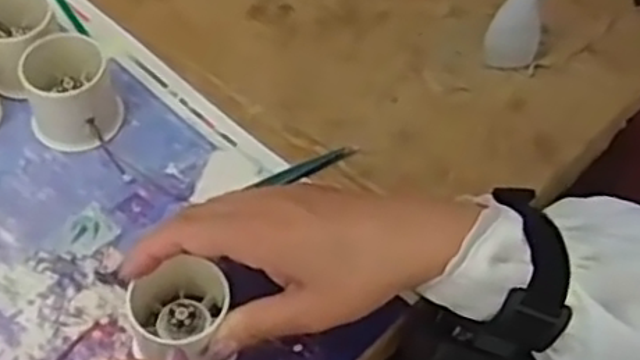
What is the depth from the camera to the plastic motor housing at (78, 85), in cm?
52.4
